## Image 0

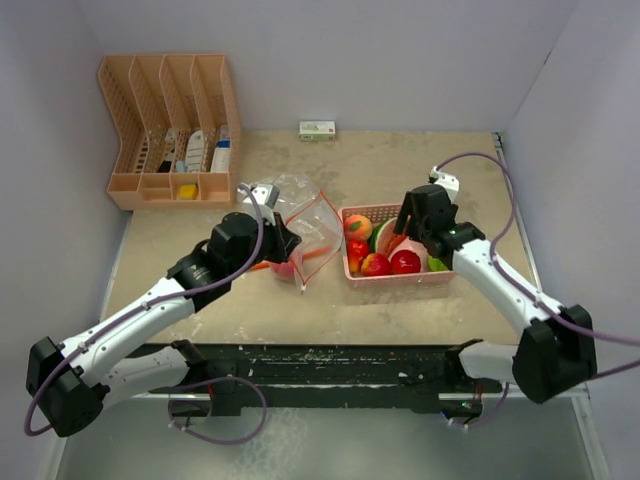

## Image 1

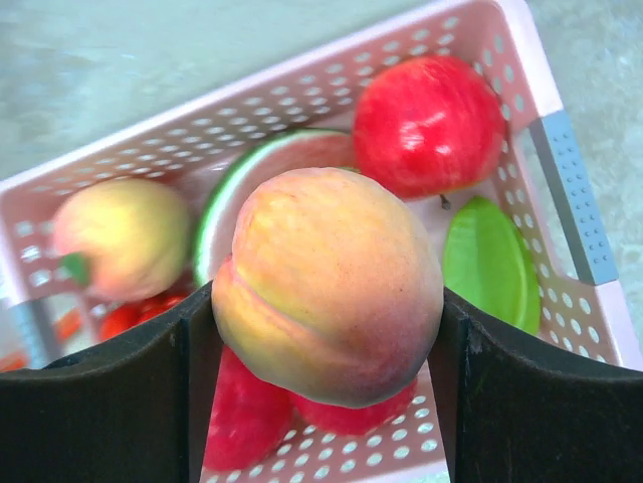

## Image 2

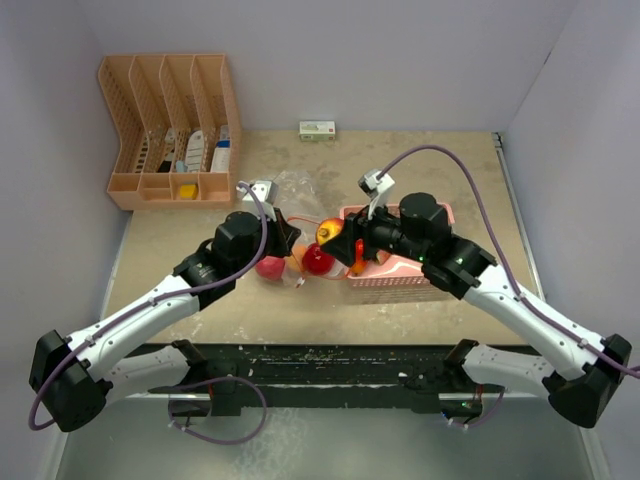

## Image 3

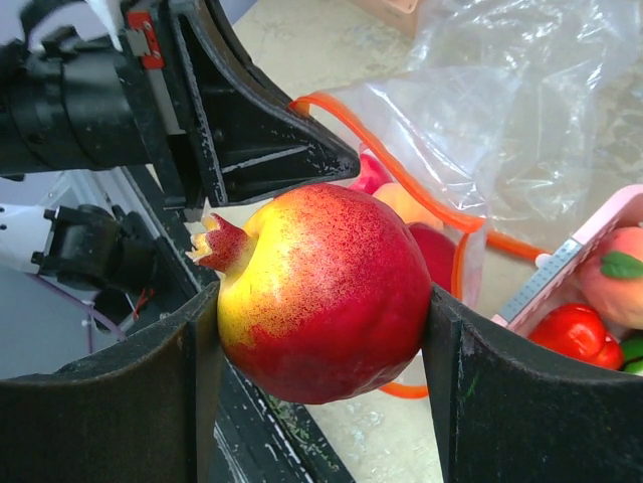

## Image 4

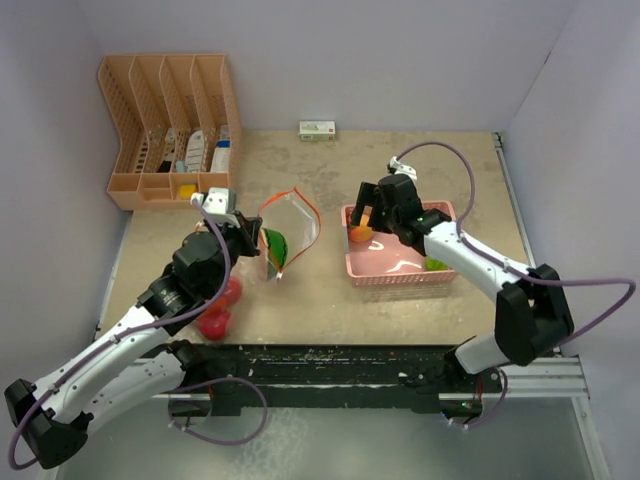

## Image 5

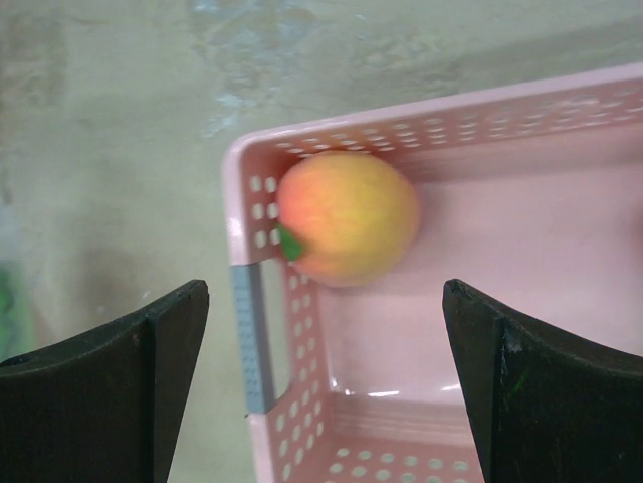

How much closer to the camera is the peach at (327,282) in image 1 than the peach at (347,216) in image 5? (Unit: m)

0.091

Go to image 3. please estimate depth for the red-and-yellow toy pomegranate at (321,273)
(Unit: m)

0.106

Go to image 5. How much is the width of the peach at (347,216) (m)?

0.077

